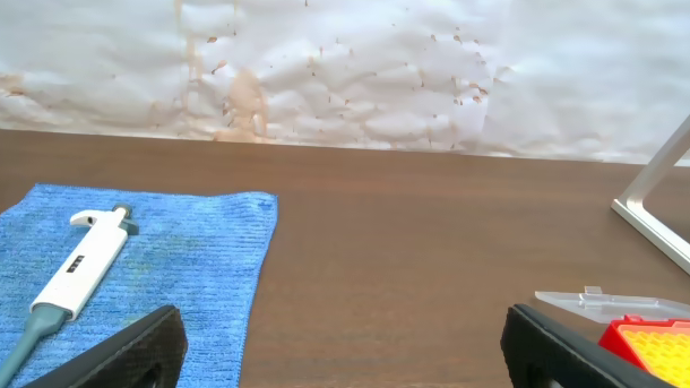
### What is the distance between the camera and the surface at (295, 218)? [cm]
Approx. 42.6cm.

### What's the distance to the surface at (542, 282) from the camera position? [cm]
Approx. 37.2cm.

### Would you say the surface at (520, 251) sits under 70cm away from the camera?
Yep.

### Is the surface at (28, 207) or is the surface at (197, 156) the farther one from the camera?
The surface at (197, 156).

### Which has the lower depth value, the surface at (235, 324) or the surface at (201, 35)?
The surface at (235, 324).

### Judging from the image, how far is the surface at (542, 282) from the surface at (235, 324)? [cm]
Approx. 29.7cm.

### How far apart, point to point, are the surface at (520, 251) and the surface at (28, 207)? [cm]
Approx. 54.8cm.

